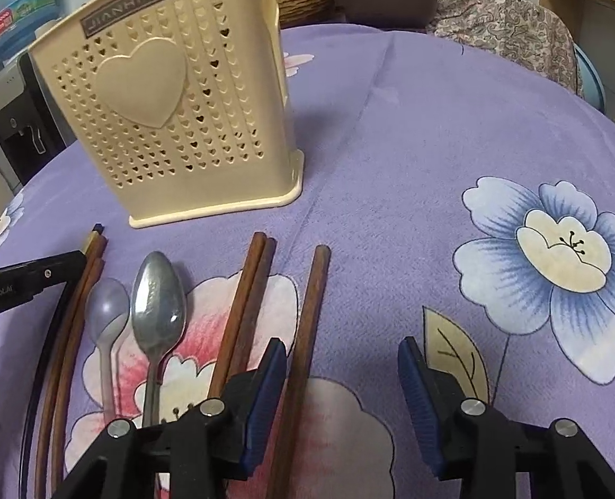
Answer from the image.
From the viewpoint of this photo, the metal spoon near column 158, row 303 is 14.9 centimetres away.
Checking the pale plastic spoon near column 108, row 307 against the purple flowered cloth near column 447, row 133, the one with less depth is the pale plastic spoon.
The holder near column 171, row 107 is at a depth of 15.0 centimetres.
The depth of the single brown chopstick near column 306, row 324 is 14.3 centimetres.
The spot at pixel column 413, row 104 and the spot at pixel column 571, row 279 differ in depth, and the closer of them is the spot at pixel column 571, row 279.
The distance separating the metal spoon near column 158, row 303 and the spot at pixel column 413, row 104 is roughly 26.3 centimetres.
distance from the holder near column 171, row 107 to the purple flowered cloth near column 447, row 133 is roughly 20.0 centimetres
